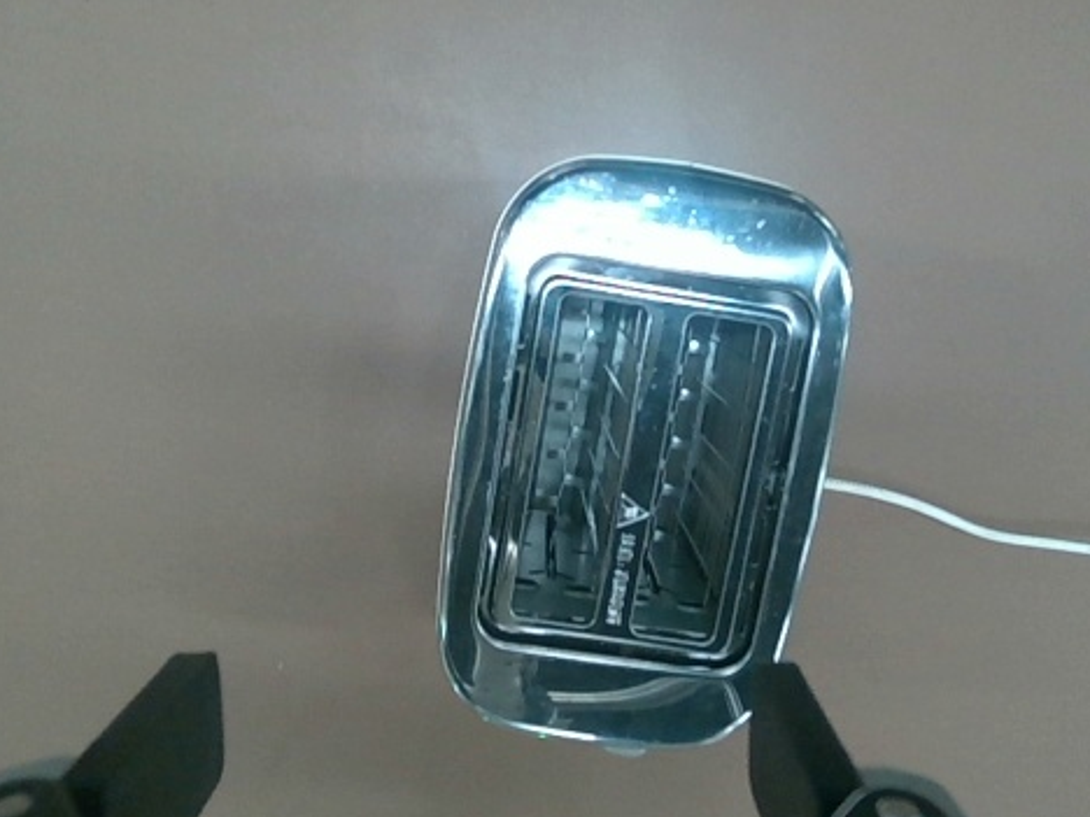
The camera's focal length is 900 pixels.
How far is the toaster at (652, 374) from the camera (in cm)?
38.5
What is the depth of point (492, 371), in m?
0.368
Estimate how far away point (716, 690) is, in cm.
38.9
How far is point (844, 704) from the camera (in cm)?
58.3
